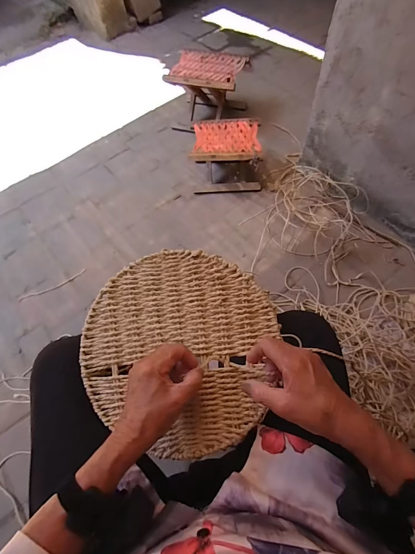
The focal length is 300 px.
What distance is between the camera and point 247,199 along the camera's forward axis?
50.72 inches

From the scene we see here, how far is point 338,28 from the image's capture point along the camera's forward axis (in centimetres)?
91.3

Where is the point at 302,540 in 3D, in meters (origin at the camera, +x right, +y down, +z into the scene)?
(0.089, 0.247, 0.258)

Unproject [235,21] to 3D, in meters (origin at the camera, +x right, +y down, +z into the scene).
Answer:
(0.200, -1.790, 2.206)

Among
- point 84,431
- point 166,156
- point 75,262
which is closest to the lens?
point 84,431

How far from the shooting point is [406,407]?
805 millimetres

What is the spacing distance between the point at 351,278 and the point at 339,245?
0.13 meters

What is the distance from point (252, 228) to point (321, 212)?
30.2cm

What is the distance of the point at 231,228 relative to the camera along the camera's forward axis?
47.50 inches

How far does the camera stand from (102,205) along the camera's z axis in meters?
1.31

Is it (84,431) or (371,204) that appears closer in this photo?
(84,431)

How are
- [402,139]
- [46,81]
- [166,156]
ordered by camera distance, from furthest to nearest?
[46,81] > [166,156] > [402,139]

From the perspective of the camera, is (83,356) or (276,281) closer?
(83,356)

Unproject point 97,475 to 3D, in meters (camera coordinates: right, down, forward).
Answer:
(-0.107, 0.194, 0.278)

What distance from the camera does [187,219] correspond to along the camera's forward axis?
1.25 meters

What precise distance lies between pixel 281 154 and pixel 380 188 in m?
0.48

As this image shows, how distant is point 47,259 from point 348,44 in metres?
1.22

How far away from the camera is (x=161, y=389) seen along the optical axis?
316mm

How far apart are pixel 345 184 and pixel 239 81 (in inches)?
39.93

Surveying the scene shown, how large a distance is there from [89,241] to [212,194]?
0.55m

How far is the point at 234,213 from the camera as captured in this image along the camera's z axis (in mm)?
1251

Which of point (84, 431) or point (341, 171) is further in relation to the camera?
point (341, 171)

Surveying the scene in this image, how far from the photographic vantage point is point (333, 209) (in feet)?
4.02
